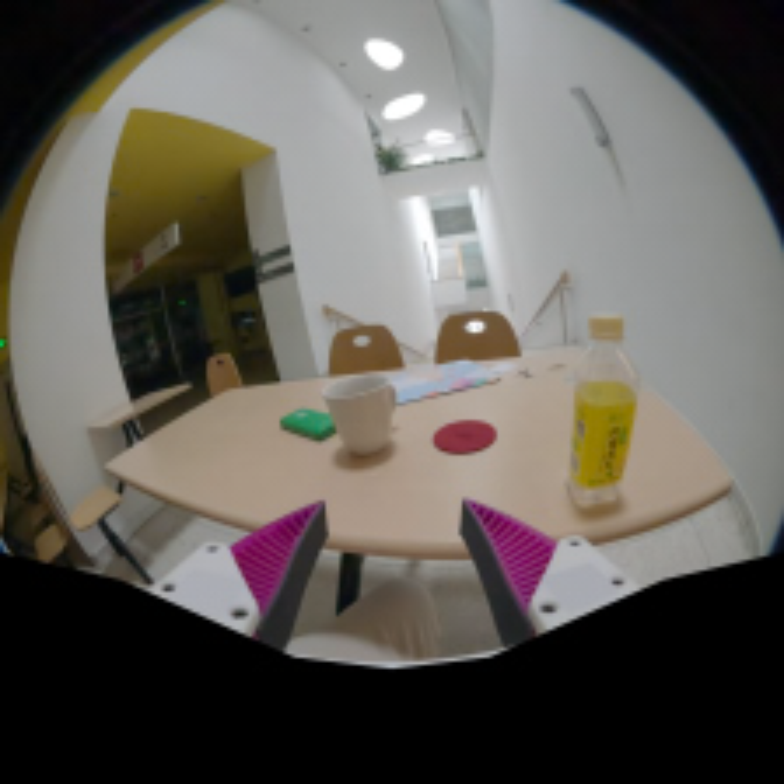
Give me the width of the white mug near (362, 407), please.
Answer: From the image, the width of the white mug near (362, 407) is estimated at 7.8 cm.
depth of the white mug near (362, 407)
Answer: The camera sees the white mug near (362, 407) at a depth of 38.1 cm.
